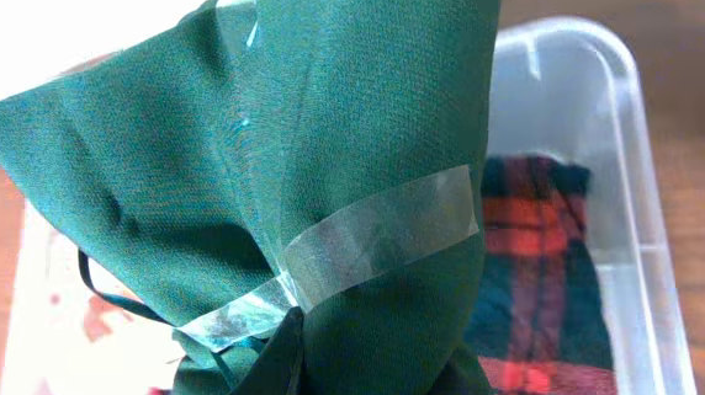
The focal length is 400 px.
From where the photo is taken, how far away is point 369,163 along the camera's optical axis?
7.3 centimetres

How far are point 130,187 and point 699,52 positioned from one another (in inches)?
12.29

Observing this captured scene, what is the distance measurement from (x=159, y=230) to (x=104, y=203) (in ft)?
0.055

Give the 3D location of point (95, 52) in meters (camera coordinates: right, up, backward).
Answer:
(-0.350, 0.198, -0.540)

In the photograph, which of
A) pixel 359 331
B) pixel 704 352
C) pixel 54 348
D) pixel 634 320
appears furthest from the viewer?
pixel 54 348

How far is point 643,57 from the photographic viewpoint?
250 mm

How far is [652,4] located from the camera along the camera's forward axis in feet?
0.826

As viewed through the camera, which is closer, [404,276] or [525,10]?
[404,276]

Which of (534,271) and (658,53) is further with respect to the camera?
(658,53)

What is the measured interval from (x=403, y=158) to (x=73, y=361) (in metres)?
0.305

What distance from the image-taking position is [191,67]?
0.364 feet

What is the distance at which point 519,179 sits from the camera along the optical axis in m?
0.193

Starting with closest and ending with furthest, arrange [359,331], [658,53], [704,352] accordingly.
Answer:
[359,331], [704,352], [658,53]

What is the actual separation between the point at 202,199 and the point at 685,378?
0.869 feet

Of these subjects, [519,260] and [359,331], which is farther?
[519,260]

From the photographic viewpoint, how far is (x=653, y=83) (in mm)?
246

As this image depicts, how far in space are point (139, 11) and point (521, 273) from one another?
0.480 metres

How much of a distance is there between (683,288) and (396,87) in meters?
0.249

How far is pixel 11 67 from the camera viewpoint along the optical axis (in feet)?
1.923

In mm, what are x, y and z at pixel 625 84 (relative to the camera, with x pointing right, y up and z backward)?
(95, 39, -136)

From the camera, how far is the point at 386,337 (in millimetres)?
69

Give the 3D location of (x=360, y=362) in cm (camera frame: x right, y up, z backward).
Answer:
(0.1, -2.8, -6.9)

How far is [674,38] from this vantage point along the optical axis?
0.244 meters
